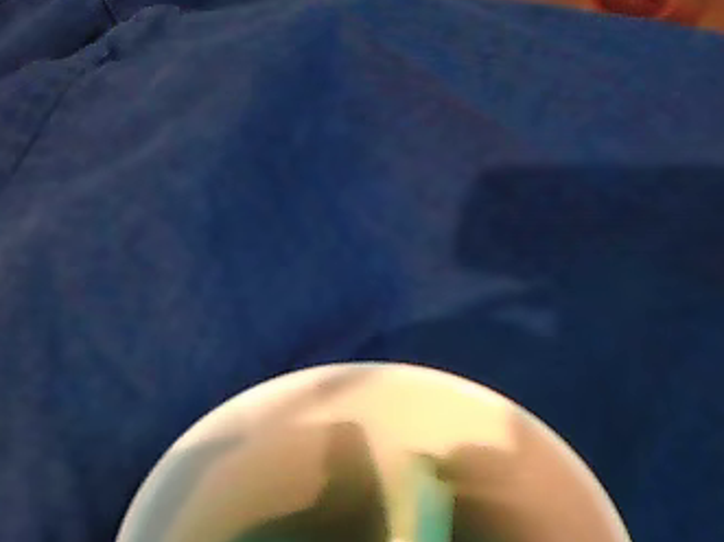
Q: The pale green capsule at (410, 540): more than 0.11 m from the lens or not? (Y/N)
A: Y
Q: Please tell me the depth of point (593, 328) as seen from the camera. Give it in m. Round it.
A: 0.27 m
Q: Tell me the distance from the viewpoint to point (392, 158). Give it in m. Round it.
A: 0.26 m
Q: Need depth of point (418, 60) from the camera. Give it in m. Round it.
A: 0.27 m
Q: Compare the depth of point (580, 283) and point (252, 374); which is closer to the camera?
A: point (252, 374)
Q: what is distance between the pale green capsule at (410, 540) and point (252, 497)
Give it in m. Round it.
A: 0.03 m
